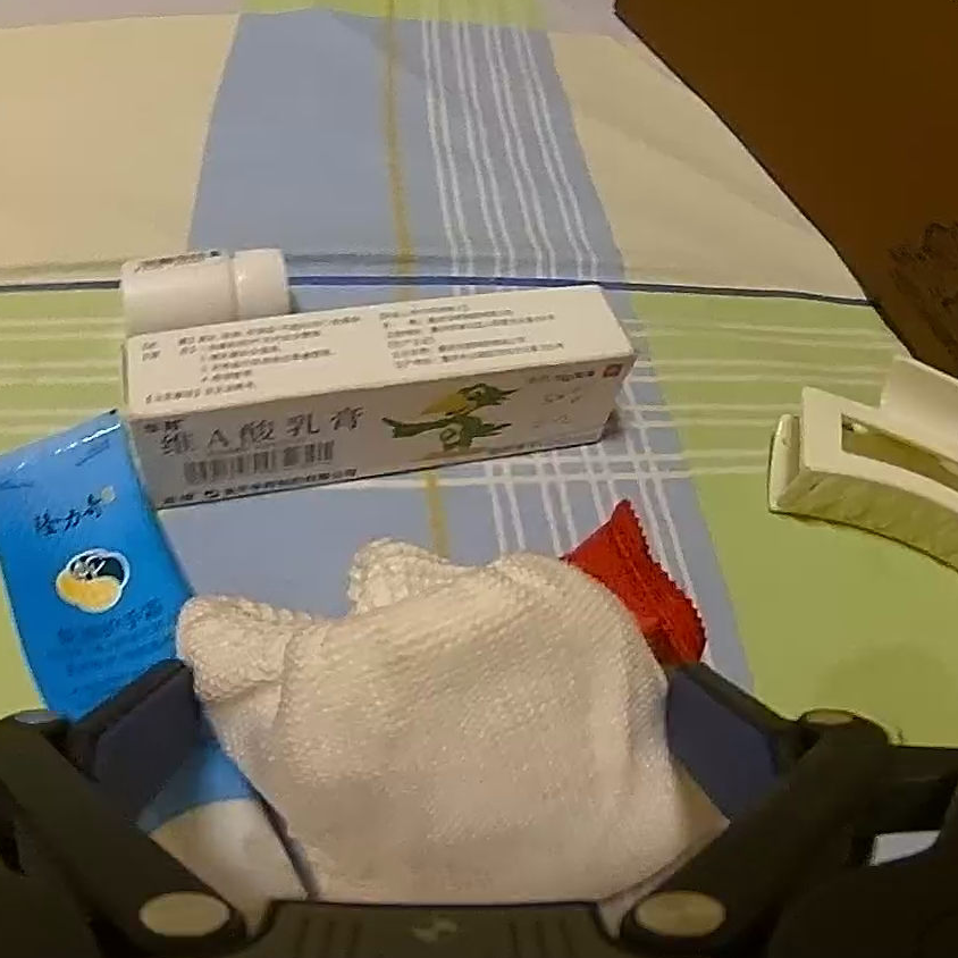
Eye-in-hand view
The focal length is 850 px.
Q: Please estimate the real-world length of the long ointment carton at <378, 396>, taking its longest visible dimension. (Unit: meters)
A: 0.121 m.
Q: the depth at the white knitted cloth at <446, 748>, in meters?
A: 0.128 m.
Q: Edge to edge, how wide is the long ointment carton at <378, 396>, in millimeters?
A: Around 43 mm, I'd say.
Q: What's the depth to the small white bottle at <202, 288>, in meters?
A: Somewhere near 0.219 m.
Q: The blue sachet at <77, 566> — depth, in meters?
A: Its depth is about 0.187 m.
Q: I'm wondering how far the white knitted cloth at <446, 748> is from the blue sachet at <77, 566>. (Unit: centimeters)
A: Around 10.6 cm.
